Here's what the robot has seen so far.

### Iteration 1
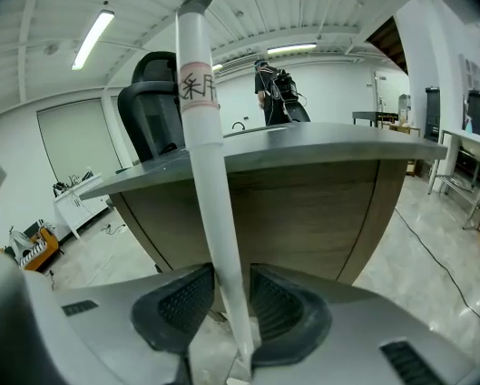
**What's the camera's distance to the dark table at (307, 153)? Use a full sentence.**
The distance between the camera and the dark table at (307, 153) comes out to 7.2 cm.

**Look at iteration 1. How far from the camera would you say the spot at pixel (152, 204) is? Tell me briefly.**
The depth of the spot at pixel (152, 204) is 18.7 cm.


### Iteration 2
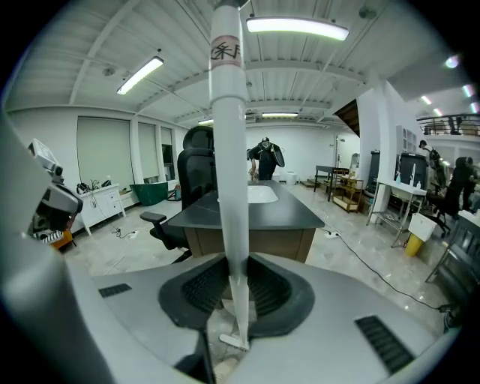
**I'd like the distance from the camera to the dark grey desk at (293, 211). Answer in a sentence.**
The dark grey desk at (293, 211) appears at a camera distance of 36.4 cm.

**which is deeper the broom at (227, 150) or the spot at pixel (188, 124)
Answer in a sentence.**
Out of the broom at (227, 150) and the spot at pixel (188, 124), the one further from the camera is the spot at pixel (188, 124).

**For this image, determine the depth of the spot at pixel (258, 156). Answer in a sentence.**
The camera sees the spot at pixel (258, 156) at a depth of 205.3 cm.

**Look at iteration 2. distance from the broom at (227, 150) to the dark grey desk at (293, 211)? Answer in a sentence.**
In the real scene, the broom at (227, 150) and the dark grey desk at (293, 211) are separated by 35.6 cm, point to point.

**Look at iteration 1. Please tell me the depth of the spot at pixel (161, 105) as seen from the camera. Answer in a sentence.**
The spot at pixel (161, 105) appears at a camera distance of 41.8 cm.

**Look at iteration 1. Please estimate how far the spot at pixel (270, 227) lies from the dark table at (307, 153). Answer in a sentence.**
The spot at pixel (270, 227) and the dark table at (307, 153) are 11.8 cm apart.

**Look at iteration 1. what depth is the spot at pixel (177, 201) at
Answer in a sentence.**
Along the camera's viewing axis, the spot at pixel (177, 201) is 17.3 cm out.

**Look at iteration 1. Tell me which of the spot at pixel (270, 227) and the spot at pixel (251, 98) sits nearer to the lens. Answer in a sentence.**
Of the two, the spot at pixel (270, 227) and the spot at pixel (251, 98), the one nearest the camera is the spot at pixel (270, 227).

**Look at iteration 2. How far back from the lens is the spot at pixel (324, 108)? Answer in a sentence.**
The z-distance from the camera to the spot at pixel (324, 108) is 242.6 cm.

